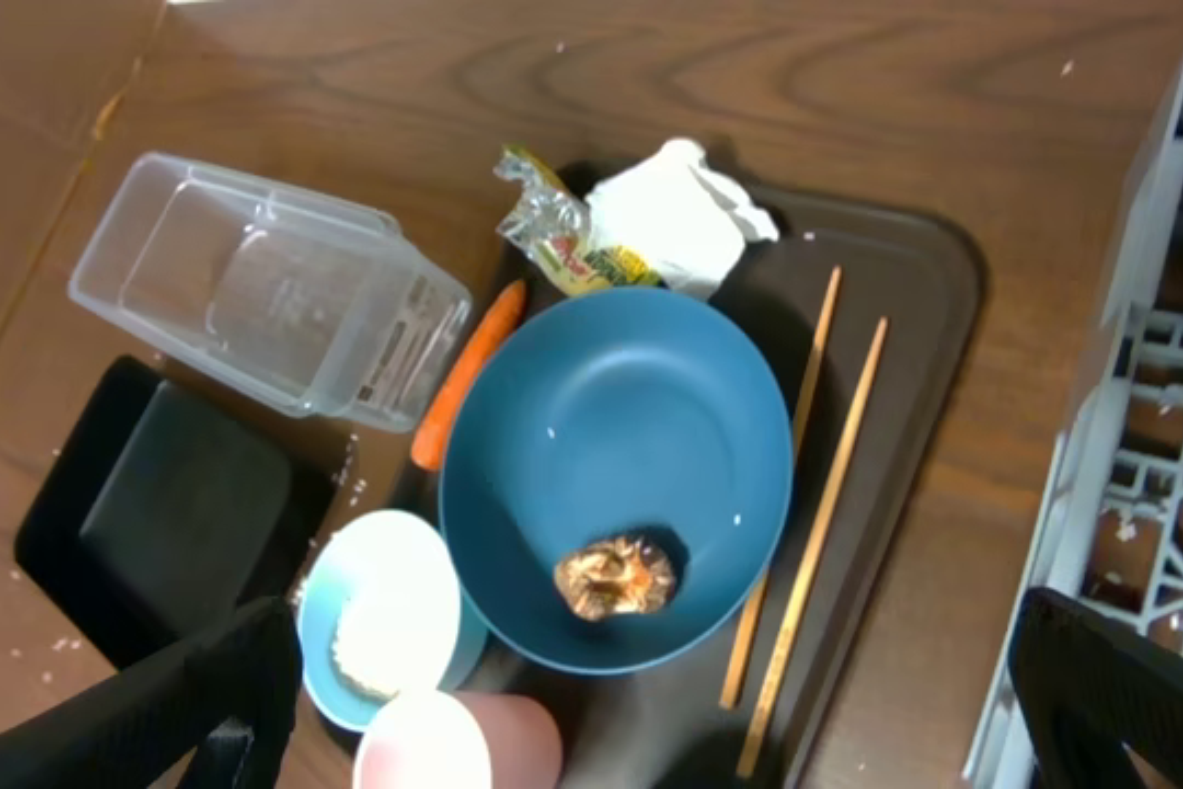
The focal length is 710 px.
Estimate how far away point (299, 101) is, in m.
0.67
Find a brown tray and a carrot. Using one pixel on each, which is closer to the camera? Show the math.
Brown tray: pixel (649, 733), depth ≈ 36.7 cm
Carrot: pixel (426, 452), depth ≈ 45.0 cm
Depths: 36.7 < 45.0
Closer: brown tray
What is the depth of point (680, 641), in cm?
33.6
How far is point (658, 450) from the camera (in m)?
0.41
